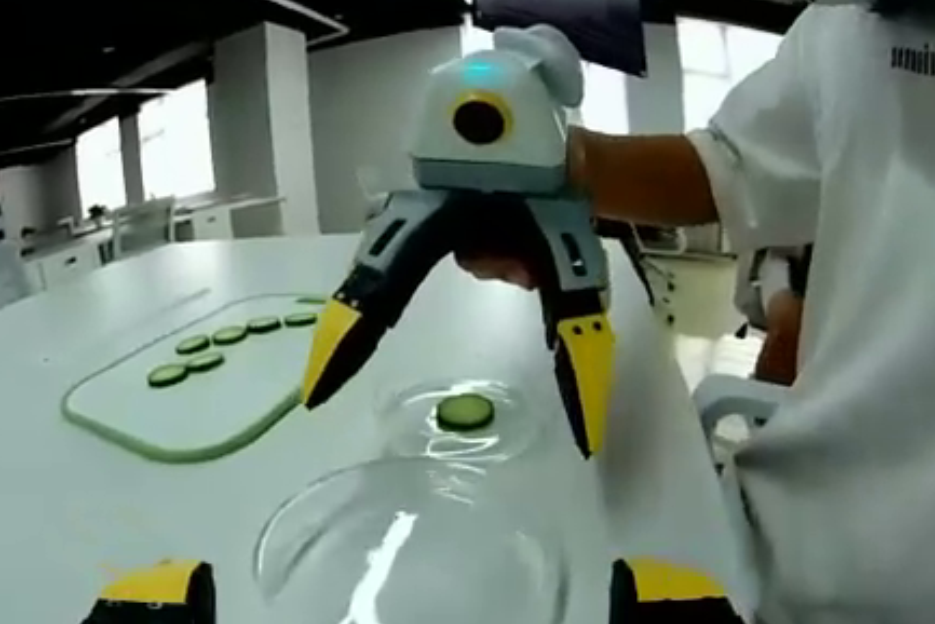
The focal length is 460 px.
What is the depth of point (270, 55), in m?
3.76
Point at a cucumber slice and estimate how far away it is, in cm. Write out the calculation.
Pixel: (465, 411)
Edges: (437, 412), (493, 412)
Span in the image = 493 - 437 = 56 px
Real span ~ 3.2 cm
Depth = focal length * real span / span in the image = 460 * 3.2 / 56 = 26.3 cm
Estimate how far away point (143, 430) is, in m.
0.25
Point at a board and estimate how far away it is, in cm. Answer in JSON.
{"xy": [210, 415], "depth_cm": 26.4}
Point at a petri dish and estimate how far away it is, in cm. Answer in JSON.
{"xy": [407, 577], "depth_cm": 15.5}
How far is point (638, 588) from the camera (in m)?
0.08
